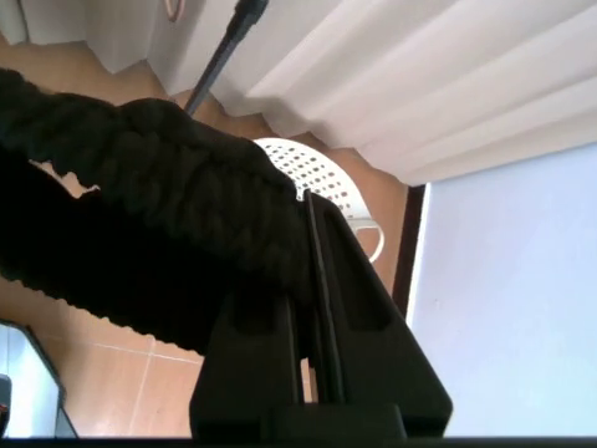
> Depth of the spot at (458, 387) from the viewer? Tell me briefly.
122.2cm or so.
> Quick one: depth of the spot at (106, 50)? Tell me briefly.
Approximately 107.2cm.
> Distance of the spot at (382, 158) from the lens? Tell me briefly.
151.4cm or so.
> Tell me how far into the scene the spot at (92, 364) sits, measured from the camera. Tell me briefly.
That's 108.5cm.
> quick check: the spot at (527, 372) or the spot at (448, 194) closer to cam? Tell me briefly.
The closer one is the spot at (527, 372).
